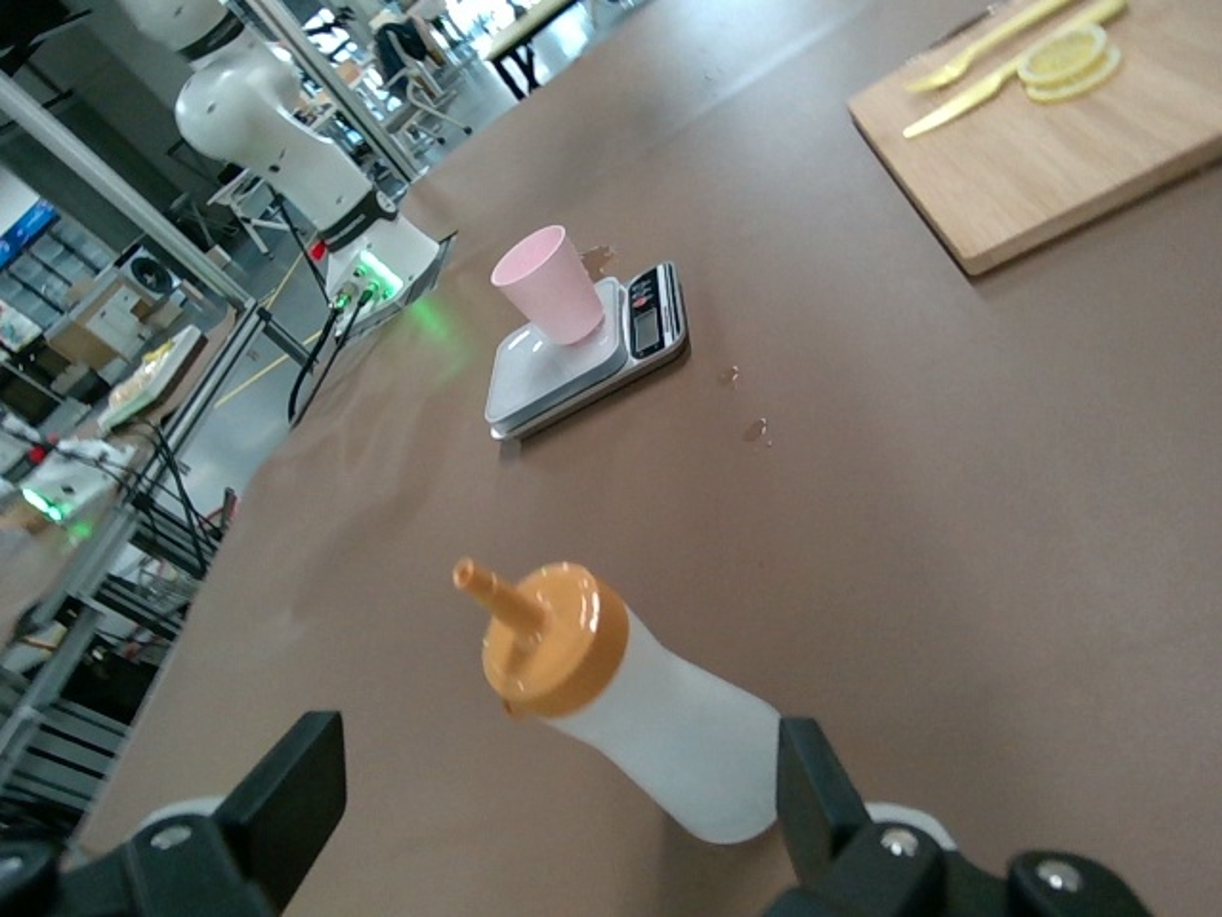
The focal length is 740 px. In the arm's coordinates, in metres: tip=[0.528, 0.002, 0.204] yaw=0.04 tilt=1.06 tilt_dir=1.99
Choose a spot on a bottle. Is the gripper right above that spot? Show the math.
Bottle: at (575, 660)
Going straight down, the gripper lands: below the picture
Error right in the picture ~ -0.030 m
Error up in the picture ~ 0.051 m
Picture right, in the arm's axes = (cos(yaw), sin(yaw)) = (cos(0.04), sin(0.04)) = (0.999, 0.040)
Picture up, in the arm's axes = (-sin(yaw), cos(yaw)) = (-0.040, 0.999)
Move = error right * picture right + error up * picture up = -0.030 * (0.999, 0.040) + 0.051 * (-0.040, 0.999) = (-0.032, 0.050) m
New position = tip + move = (0.528, 0.002) + (-0.032, 0.050) = (0.496, 0.052) m
Length of the move = sqrt((-0.032)**2 + 0.050**2) = 0.059 m
Lined up (within 0.02 m)? 0.059 >= 0.02, so no
